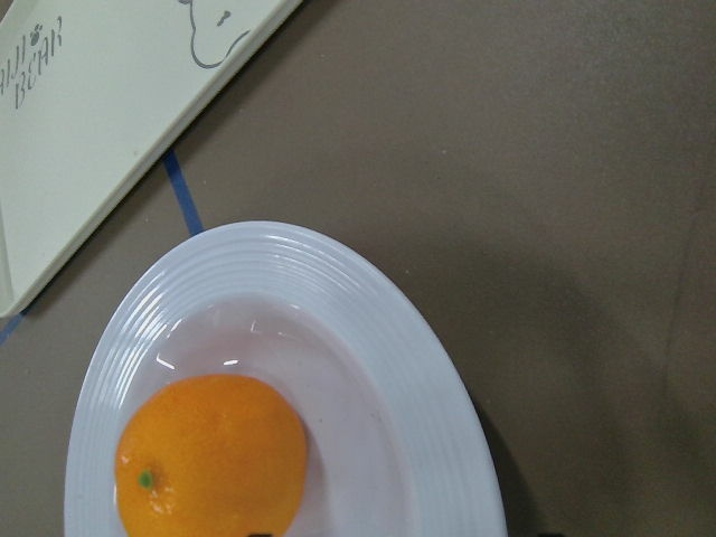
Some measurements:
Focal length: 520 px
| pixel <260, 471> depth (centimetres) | 17.8 |
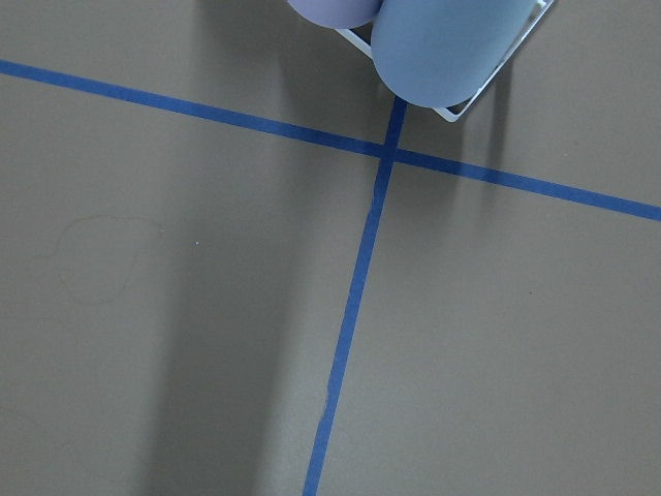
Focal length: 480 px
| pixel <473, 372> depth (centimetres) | 35.2 |
